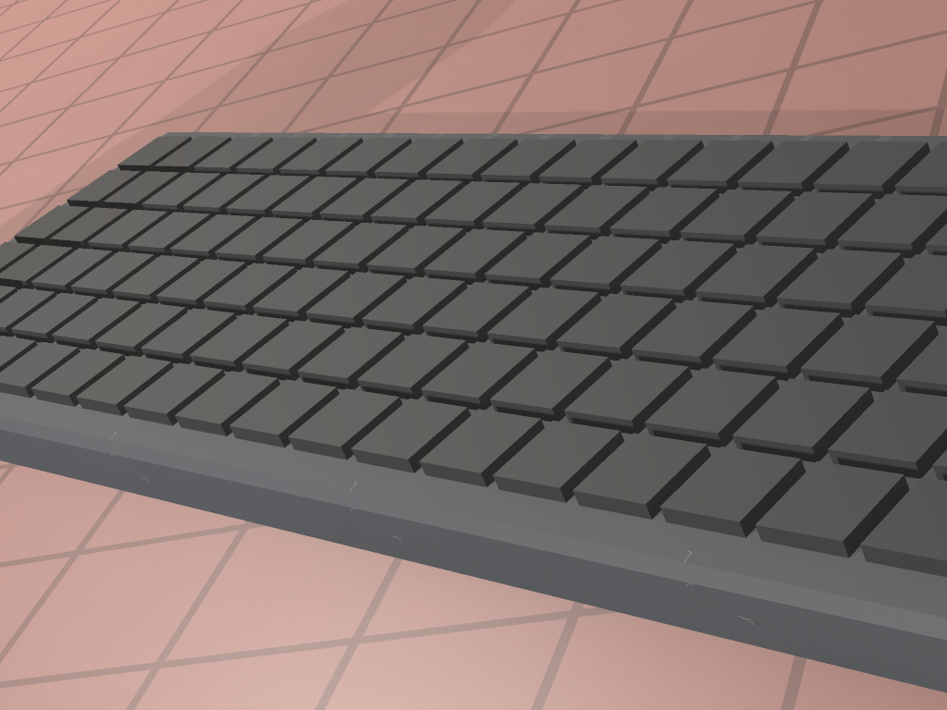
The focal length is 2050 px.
How far back from the lens is pixel (861, 626)?
From the lens, pixel (861, 626) is about 28.0 centimeters away.
How far back from the lens is pixel (500, 406)?
From the lens, pixel (500, 406) is about 36.5 centimeters away.
How far back from the lens is pixel (347, 520)?
From the lens, pixel (347, 520) is about 36.6 centimeters away.
How far back from the lens is pixel (590, 353)?
From the lens, pixel (590, 353) is about 37.1 centimeters away.
How far back from the lens is pixel (55, 326)?
From the lens, pixel (55, 326) is about 48.3 centimeters away.
How far back from the lens is pixel (534, 85)?
From the lens, pixel (534, 85) is about 55.1 centimeters away.
Compute the depth of pixel (500, 666) in camera coordinates.
The distance between the lens and pixel (500, 666) is 32.4 centimeters.
